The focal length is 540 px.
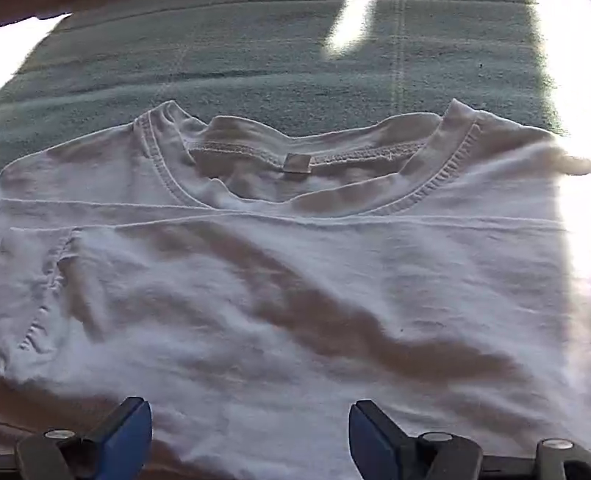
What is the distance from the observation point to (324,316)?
21.9 centimetres

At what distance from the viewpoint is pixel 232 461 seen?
183 millimetres

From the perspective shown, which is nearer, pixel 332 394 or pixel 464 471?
pixel 464 471

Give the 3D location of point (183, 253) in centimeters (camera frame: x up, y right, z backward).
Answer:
(-0.6, -5.3, -25.5)

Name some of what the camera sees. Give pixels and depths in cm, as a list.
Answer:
- white T-shirt [345,295]: 22.4 cm

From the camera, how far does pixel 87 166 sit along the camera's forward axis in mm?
327

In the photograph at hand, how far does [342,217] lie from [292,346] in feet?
0.234

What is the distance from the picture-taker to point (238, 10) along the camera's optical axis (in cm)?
41.4

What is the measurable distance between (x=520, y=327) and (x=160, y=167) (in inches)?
8.32

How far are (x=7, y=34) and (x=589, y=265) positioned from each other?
0.580m

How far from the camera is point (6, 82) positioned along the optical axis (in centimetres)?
43.9

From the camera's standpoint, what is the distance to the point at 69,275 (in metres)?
0.260

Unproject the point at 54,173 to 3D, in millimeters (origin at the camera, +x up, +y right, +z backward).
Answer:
(45, -154, -330)

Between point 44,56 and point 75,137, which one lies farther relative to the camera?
point 44,56

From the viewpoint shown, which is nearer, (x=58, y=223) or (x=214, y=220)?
(x=214, y=220)

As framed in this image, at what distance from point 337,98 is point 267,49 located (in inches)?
3.28

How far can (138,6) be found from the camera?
1.522ft

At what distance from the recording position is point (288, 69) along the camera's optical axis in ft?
1.148
